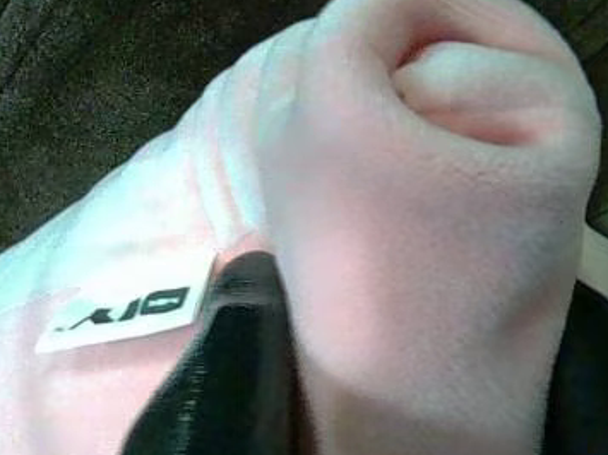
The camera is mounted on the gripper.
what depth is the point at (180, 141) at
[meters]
0.144 meters
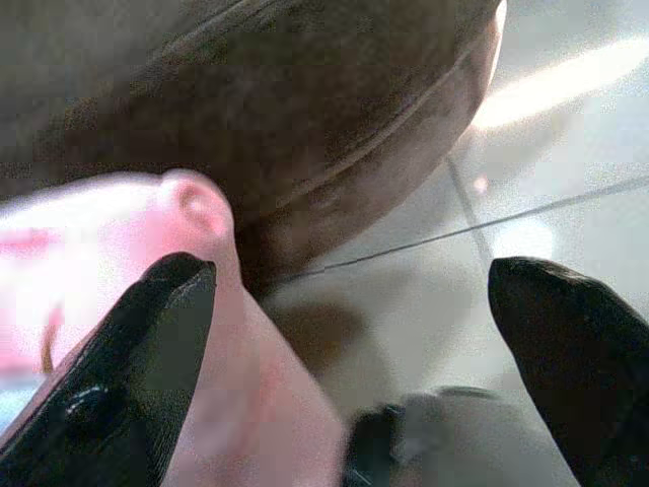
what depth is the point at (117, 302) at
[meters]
0.072 meters
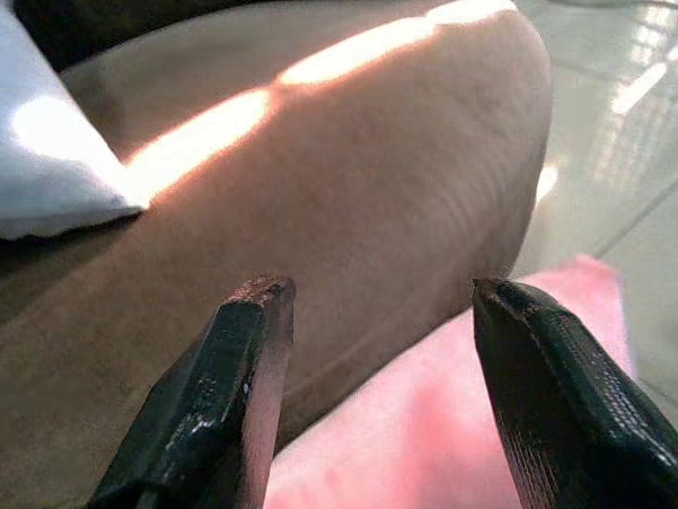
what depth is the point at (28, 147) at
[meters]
0.235 meters
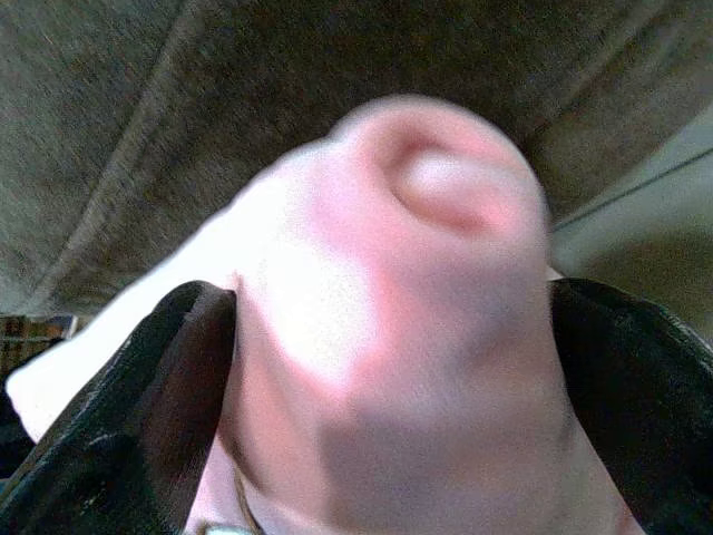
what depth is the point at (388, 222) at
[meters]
0.073 meters
